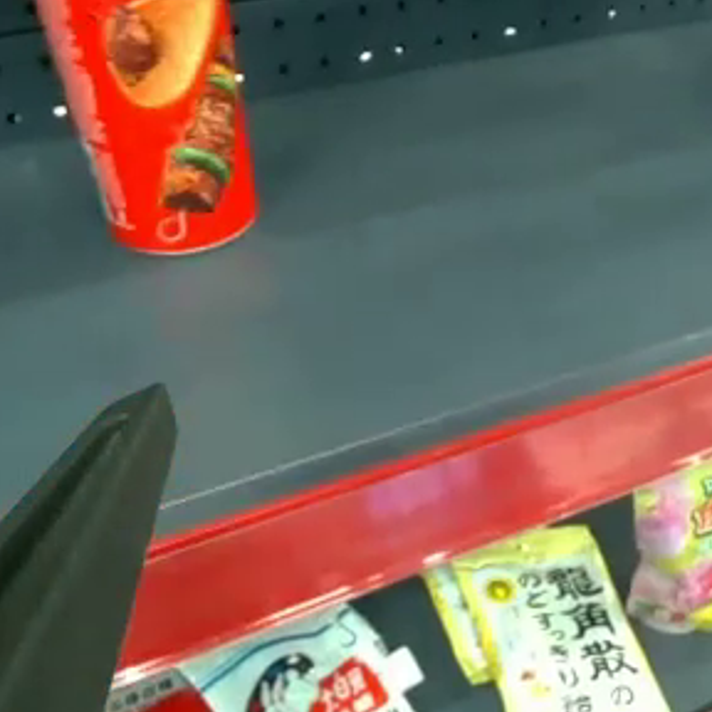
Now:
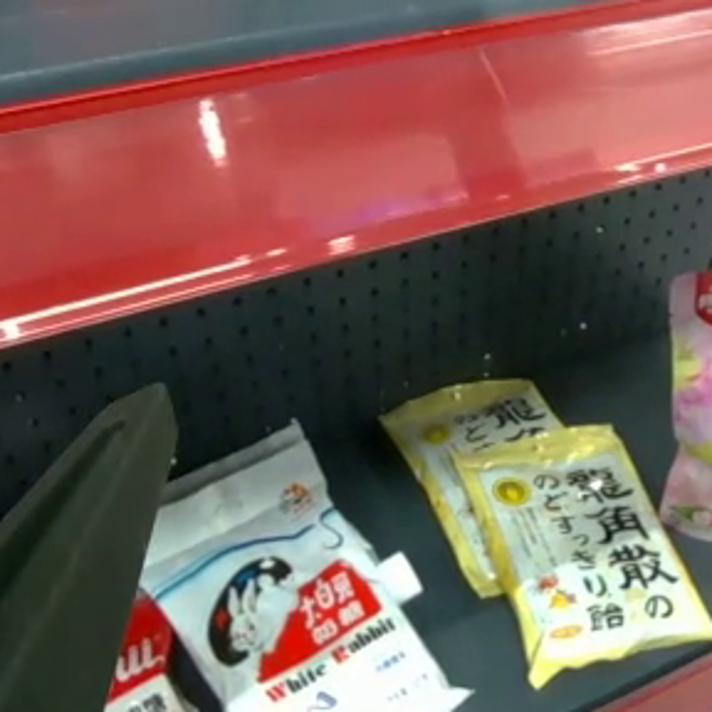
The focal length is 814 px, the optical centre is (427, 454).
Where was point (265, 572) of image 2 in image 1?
[292, 667]
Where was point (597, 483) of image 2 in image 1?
[573, 581]
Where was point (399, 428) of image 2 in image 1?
hidden
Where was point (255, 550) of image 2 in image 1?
[283, 647]
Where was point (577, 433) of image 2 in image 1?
[557, 534]
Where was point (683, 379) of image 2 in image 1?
[643, 509]
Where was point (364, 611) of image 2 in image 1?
[374, 702]
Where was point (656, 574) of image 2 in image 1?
[620, 666]
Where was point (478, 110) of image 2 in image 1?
[462, 493]
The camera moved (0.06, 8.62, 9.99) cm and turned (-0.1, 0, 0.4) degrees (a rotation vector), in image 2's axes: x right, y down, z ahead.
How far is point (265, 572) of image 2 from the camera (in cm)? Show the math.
In image 1: (292, 667)
Lens distortion: small
Without the rotation = (292, 667) rotated by (0.1, 0, -0.4) degrees = (294, 666)
Disparity in y = 666 - 572 = 94 px
Pixels from centre = 666 - 454 = 212 px
Depth = (focal length · move down - pixels from centre · move ahead) / disparity = (814 · 8.62 - 212 · 9.99) / 94 = (7016.68 - 2117.88) / 94 = 4898.8 / 94 = 52.1 cm
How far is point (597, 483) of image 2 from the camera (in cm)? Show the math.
In image 1: (573, 581)
Lens distortion: small
Without the rotation = (573, 581) rotated by (0.1, 0, -0.4) degrees = (574, 579)
Disparity in y = 579 - 483 = 96 px
Pixels from centre = 579 - 454 = 125 px
Depth = (focal length · move down - pixels from centre · move ahead) / disparity = (814 · 8.62 - 125 · 9.99) / 96 = (7016.68 - 1248.75) / 96 = 5767.93 / 96 = 60.1 cm
